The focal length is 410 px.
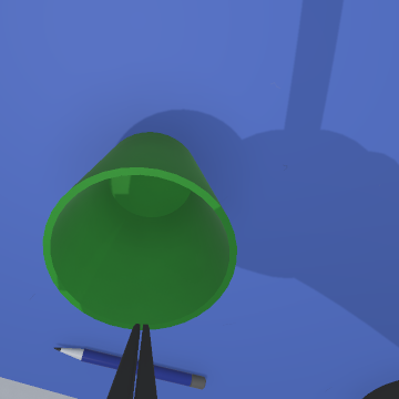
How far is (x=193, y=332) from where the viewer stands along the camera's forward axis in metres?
0.290

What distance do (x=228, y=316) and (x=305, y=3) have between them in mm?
197

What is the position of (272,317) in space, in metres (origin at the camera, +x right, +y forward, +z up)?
(0.050, 0.287, -0.082)

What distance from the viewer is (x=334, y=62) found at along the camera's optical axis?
0.697 ft

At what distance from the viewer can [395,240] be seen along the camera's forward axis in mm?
263

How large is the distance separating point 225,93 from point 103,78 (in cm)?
6.5

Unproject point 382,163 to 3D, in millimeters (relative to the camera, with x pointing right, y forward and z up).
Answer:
(103, 239, 20)

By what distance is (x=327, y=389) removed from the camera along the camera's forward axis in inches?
12.68

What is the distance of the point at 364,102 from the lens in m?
0.223

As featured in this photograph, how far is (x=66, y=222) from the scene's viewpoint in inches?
6.79

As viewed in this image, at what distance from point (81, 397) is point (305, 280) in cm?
19.8

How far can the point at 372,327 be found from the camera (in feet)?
0.968

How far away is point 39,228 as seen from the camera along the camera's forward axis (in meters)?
0.246

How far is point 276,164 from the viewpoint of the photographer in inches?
9.29

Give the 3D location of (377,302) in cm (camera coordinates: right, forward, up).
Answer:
(12.0, 28.5, -7.0)
